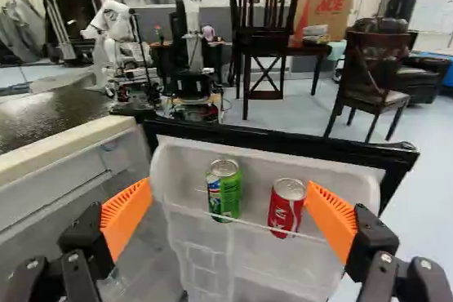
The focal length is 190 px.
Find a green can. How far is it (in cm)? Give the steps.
Location: (224, 188)
Edge pixels: (224, 160), (224, 215)
Apparent size = 215 - 160 = 55 px
Physical size: about 10.3 cm
Distance from the camera = focal length * physical size / apparent size = 190 * 10.3 / 55 = 35.6 cm
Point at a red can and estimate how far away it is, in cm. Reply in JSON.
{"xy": [287, 206], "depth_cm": 30.1}
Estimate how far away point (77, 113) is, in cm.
39.0
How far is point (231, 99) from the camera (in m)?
2.739
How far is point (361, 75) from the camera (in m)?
1.494
